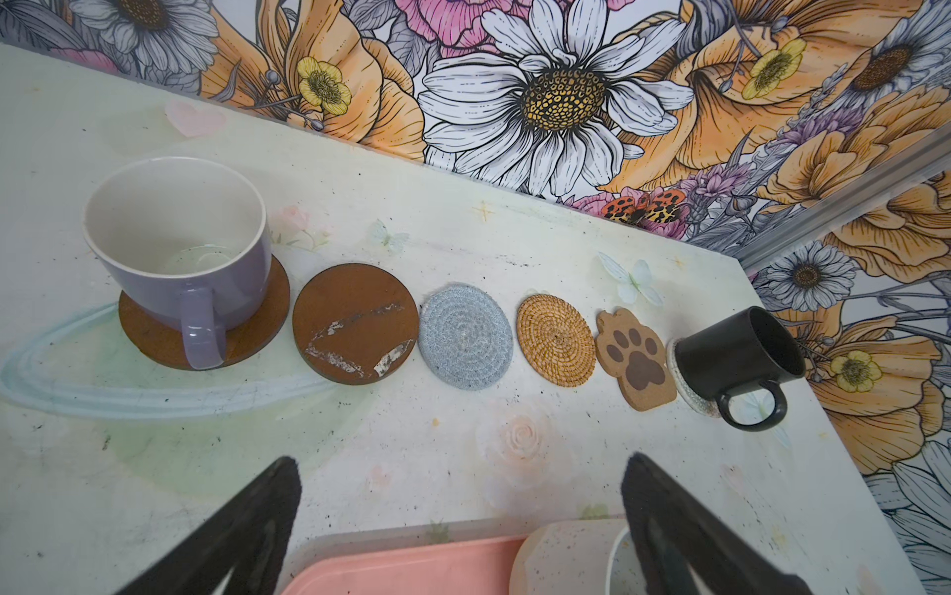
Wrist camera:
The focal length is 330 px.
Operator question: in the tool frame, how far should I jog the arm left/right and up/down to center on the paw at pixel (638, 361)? You'd move 9 in right and 7 in down.
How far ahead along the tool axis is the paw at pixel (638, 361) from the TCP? Approximately 11 in.
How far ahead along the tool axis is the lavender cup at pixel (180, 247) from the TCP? Approximately 7 in.
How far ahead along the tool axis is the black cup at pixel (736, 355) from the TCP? Approximately 9 in.
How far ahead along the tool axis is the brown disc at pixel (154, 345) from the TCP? Approximately 5 in.
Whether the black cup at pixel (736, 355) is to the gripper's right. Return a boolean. true
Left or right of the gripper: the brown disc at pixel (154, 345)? The brown disc at pixel (154, 345)? left.
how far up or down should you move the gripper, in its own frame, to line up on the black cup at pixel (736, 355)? Go 6 in down.
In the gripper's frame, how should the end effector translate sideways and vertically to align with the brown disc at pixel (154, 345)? It's 8 in left and 2 in down.
